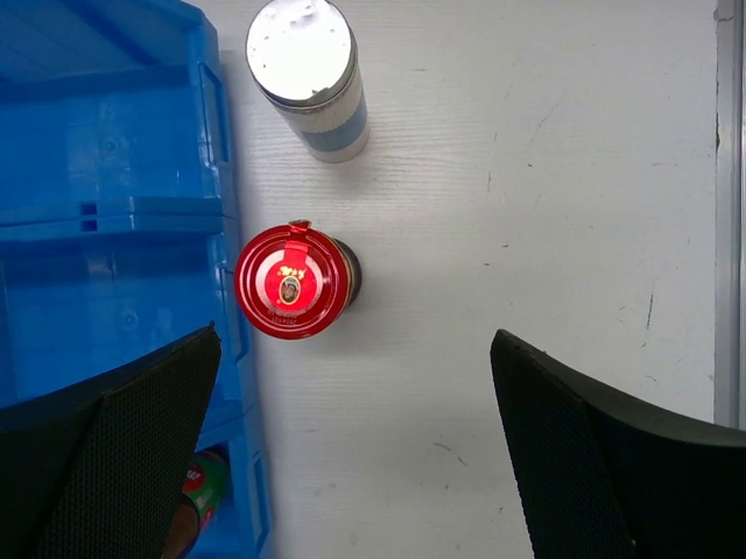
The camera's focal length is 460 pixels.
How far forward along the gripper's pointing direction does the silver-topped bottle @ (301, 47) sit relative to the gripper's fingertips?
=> 16.7 centimeters
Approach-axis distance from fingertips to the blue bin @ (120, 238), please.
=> 14.1 centimeters
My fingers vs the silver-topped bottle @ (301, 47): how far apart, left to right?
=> Left: 3.3 centimeters
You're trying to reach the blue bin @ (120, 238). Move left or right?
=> Left
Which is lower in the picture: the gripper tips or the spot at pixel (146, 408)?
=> The spot at pixel (146, 408)
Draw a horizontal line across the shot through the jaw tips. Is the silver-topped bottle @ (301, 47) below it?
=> No
